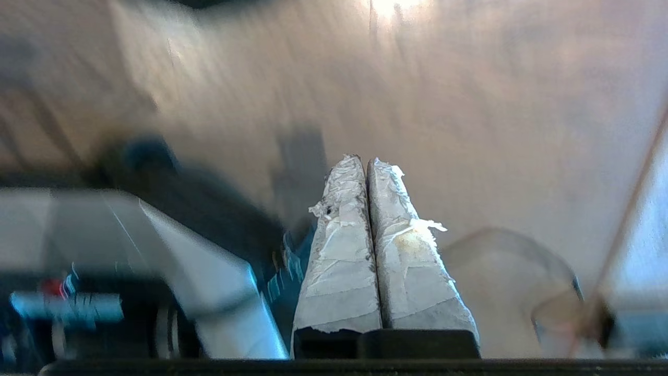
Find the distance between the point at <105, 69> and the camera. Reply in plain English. Somewhere near 50.2 cm.
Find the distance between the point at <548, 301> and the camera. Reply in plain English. Somewhere near 66.0 cm.
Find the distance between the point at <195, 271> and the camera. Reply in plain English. Somewhere near 36.6 cm.
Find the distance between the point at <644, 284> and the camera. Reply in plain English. Somewhere near 63.3 cm.
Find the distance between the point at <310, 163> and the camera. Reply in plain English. Somewhere near 55.1 cm.
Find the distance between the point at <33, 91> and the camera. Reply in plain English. Somewhere near 51.9 cm.
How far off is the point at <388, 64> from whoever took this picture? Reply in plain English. Around 48.3 cm.
